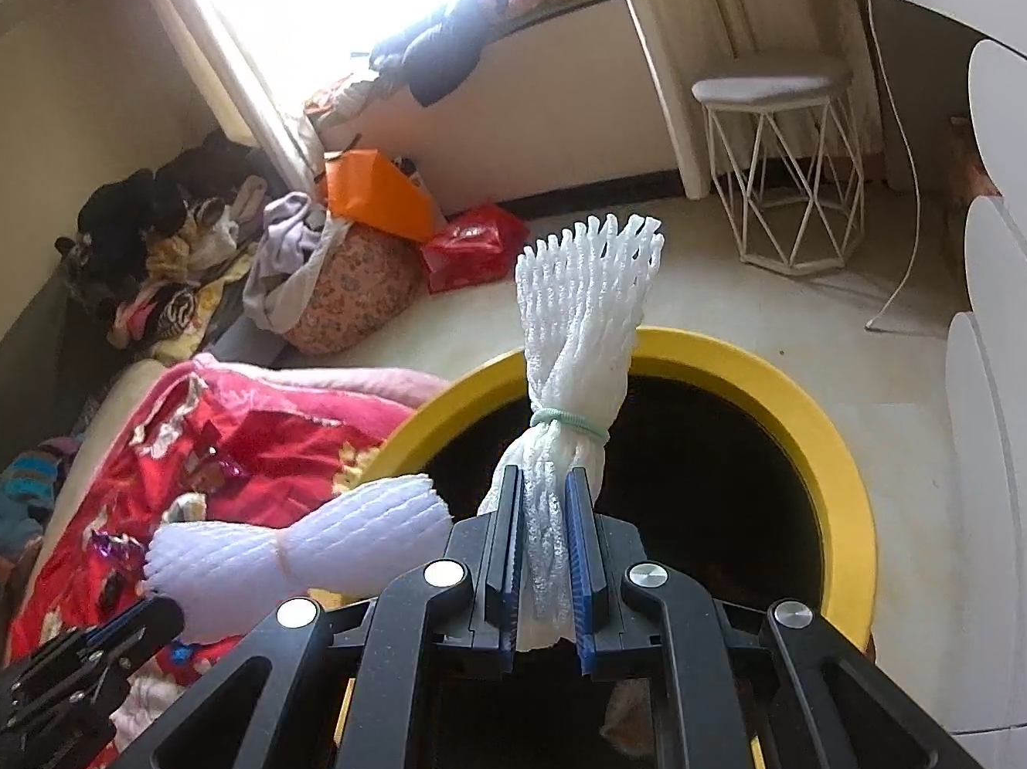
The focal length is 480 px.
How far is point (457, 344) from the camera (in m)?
1.32
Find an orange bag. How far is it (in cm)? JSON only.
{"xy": [369, 191], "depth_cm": 139.6}
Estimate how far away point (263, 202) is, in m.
1.61
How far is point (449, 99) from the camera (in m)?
1.36
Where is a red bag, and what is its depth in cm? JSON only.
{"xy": [481, 243], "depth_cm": 146.1}
